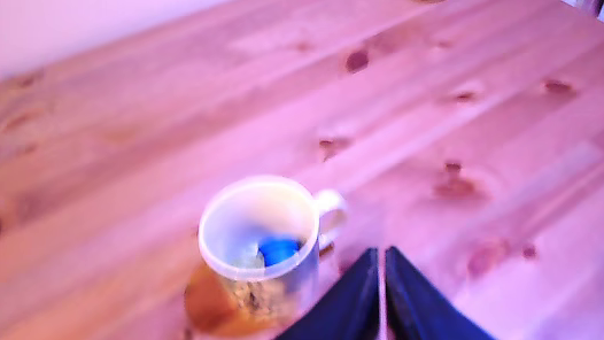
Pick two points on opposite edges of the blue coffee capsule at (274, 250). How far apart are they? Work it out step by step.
Physical span ≈ 2.9 cm
Edges: (263, 256), (296, 240)
Span in the image = √((296 - 263)² + (256 - 240)²) = 37 px
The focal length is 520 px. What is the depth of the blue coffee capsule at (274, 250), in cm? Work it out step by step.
Depth = focal length × physical span / span in the image = 520 × 2.9 / 37 = 40.8 cm
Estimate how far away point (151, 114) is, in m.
0.558
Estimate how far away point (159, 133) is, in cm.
53.7
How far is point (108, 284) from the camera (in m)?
0.420
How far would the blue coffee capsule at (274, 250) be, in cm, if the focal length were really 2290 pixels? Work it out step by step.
Depth = focal length × physical span / span in the image = 2290 × 2.9 / 37 = 179.5 cm
